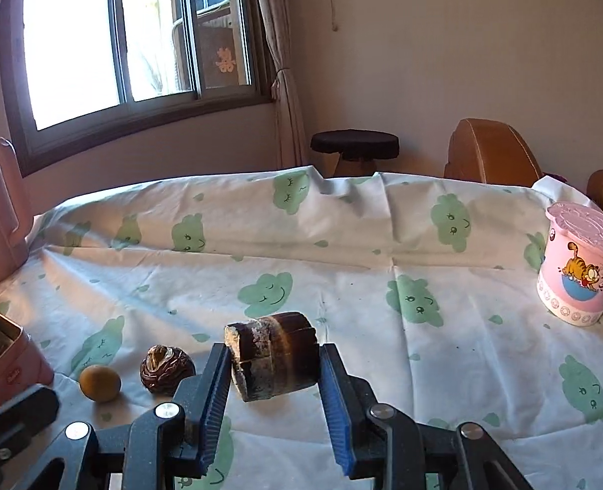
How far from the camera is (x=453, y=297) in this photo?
0.784 ft

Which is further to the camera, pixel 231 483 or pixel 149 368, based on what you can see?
pixel 149 368

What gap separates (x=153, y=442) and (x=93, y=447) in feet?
0.06

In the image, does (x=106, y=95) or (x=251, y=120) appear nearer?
(x=106, y=95)

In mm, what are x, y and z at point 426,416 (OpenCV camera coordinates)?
(73, 93, 143)

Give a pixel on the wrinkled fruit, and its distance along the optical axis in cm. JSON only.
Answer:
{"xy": [167, 369], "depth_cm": 16.3}

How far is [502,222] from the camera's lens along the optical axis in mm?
285

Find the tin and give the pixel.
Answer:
(13, 373)

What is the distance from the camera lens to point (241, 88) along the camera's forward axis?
1927mm

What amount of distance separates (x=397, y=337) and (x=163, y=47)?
72.75 inches

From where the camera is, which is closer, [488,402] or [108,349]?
[488,402]

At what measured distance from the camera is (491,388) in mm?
154

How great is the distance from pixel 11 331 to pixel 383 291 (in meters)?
0.33

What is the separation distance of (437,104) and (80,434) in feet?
7.96

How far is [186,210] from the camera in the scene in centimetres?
34.1

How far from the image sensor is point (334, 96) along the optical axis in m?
2.23

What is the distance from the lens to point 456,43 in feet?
5.41

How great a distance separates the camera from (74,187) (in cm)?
99.5

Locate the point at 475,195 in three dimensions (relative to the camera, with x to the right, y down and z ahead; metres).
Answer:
(0.195, -0.059, 0.302)
